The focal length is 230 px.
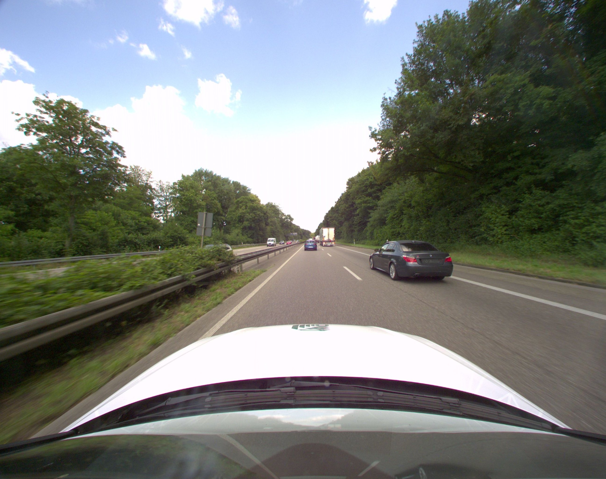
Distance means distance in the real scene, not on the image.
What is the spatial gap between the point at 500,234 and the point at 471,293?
10952mm

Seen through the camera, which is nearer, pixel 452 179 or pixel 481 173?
pixel 481 173

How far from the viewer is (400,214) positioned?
29386 mm

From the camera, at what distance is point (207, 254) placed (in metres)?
7.64

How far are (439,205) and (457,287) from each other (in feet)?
56.9

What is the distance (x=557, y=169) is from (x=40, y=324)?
62.2 ft

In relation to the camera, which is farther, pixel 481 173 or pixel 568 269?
pixel 481 173

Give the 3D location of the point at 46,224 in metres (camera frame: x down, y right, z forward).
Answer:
(-1.65, -31.90, 27.70)

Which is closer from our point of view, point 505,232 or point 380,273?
point 380,273

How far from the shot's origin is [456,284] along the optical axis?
724cm

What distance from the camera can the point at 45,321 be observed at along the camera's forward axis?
8.08ft

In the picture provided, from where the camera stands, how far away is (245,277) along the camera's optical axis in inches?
351

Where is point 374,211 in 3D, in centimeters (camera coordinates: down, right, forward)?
(-495, 1249, 4189)

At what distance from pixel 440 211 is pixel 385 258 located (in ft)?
47.9

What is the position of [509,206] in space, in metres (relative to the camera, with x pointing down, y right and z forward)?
(-1.89, 12.38, 13.86)

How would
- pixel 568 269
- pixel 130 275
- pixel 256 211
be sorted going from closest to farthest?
pixel 130 275 < pixel 568 269 < pixel 256 211

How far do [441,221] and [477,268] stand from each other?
1054cm

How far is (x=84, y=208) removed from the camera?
19.1 metres

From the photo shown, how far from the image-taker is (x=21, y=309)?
246cm

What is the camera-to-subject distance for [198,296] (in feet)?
20.1

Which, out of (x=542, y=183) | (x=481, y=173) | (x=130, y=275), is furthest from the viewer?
(x=481, y=173)

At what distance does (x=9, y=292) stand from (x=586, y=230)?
649 inches

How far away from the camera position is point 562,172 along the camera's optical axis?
12.3 m
